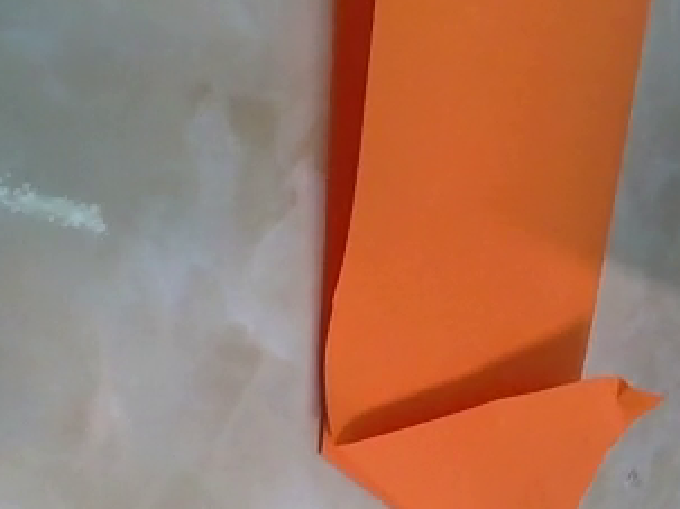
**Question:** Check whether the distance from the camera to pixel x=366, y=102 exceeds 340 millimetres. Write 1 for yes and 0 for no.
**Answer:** 0

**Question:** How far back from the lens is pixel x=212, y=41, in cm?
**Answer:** 12.2 centimetres.

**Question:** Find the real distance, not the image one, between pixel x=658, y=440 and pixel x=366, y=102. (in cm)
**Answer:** 19.8 centimetres.

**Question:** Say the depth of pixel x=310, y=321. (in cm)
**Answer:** 15.0 centimetres.

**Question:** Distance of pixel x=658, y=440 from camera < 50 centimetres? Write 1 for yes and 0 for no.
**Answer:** 1

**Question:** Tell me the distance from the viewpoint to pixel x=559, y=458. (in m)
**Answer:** 0.237 metres.

